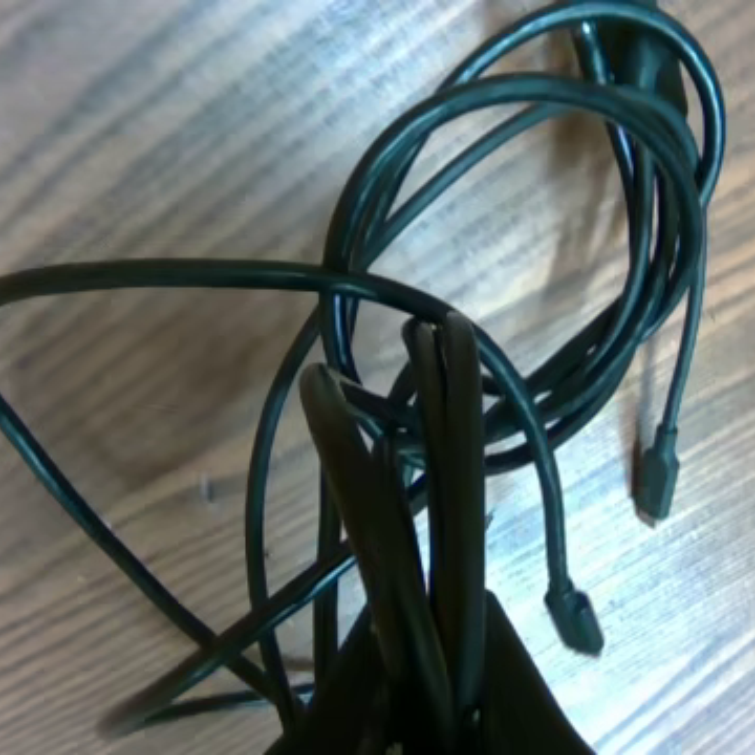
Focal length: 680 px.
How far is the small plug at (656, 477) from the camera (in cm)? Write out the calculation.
True size ≈ 3.2 cm
Opposite edges: (648, 517), (666, 431)
Apparent size = √((666 − 648)² + (517 − 431)²) = 88 px
Depth = focal length × true size / apparent size = 680 × 3.2 / 88 = 24.7 cm
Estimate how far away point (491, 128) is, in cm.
19.6
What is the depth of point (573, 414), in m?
0.217
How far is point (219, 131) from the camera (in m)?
0.183
